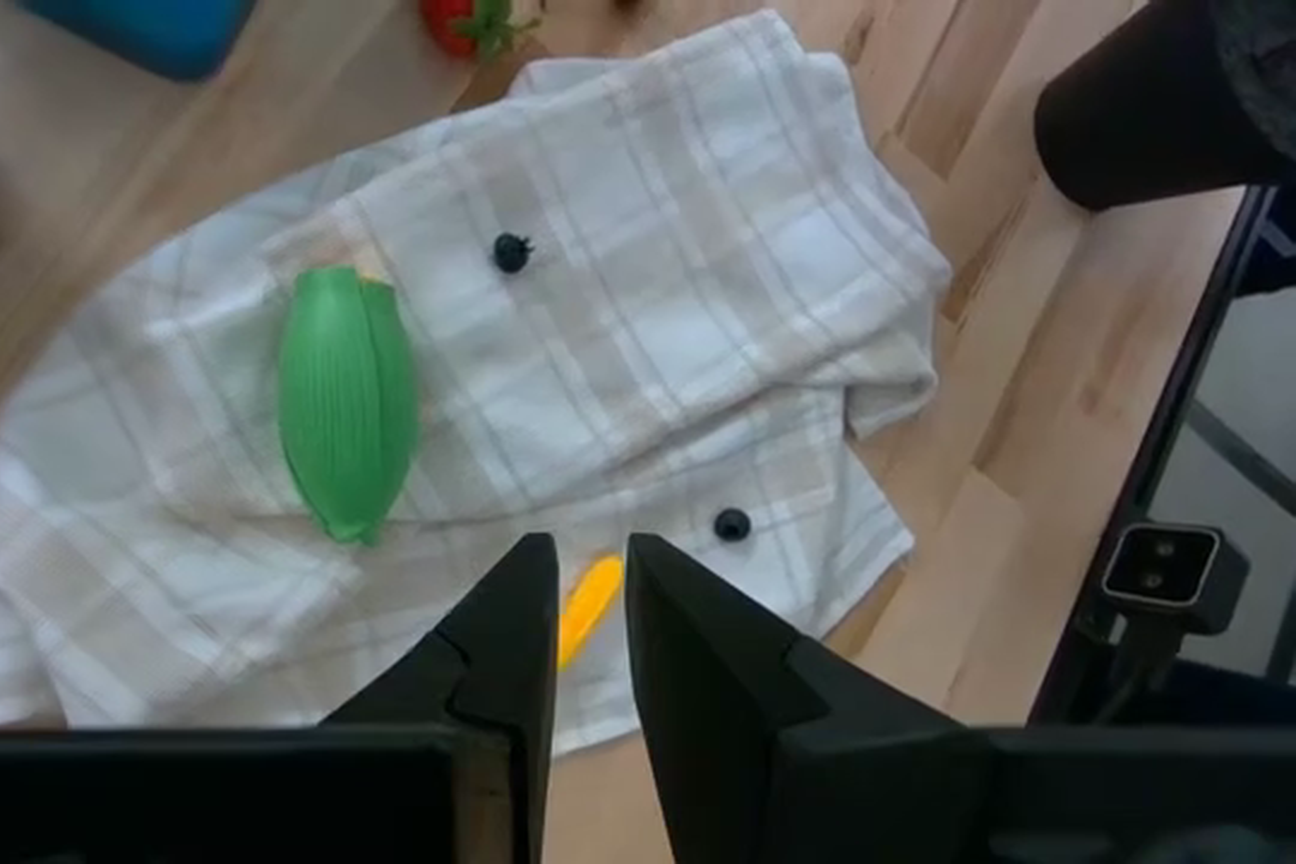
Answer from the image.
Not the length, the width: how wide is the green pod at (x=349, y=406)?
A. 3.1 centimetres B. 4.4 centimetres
B
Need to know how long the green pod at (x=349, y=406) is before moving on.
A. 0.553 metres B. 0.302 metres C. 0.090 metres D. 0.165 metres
C
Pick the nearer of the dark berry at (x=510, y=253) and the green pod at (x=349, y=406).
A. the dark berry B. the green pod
B
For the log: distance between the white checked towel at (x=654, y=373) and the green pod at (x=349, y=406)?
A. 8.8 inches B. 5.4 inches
B
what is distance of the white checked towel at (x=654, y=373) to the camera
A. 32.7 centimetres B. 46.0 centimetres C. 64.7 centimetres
A
